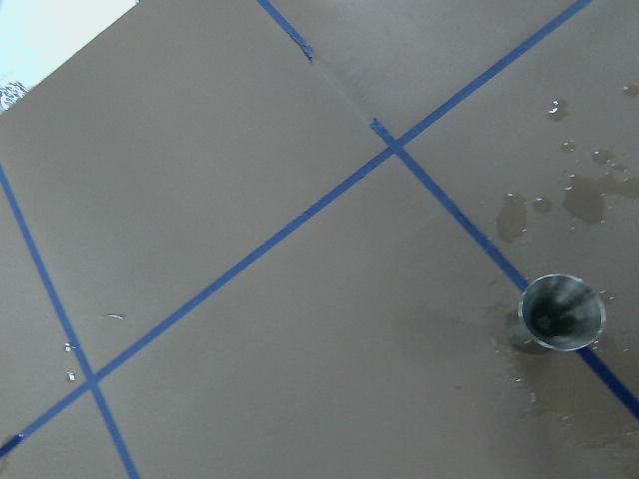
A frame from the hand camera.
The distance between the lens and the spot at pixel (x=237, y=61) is 55.1 centimeters.
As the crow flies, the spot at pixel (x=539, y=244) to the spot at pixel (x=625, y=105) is 15.5 centimeters.
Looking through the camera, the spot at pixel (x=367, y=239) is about 45.3 centimeters away.
